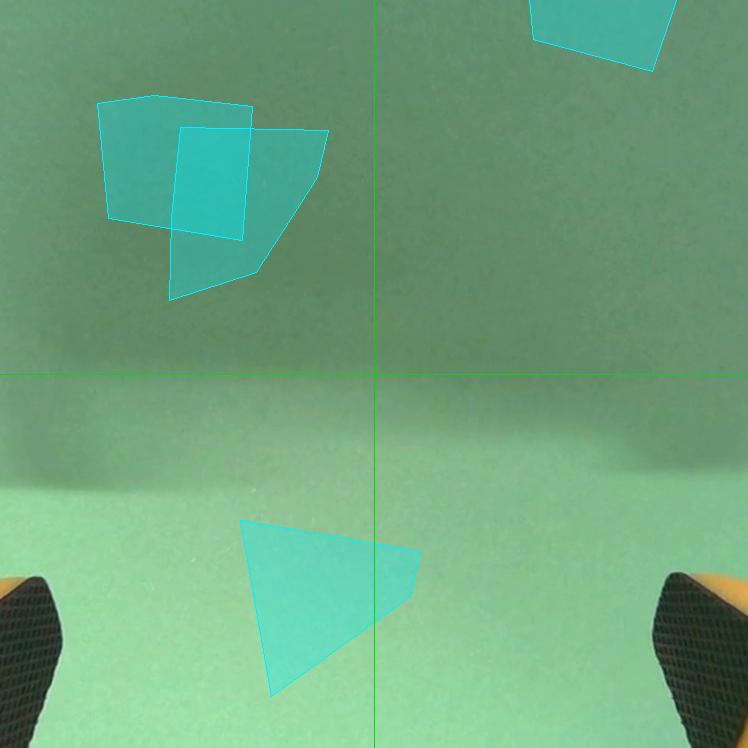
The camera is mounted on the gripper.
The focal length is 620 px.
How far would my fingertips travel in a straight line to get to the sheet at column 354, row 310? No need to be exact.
approximately 47 mm

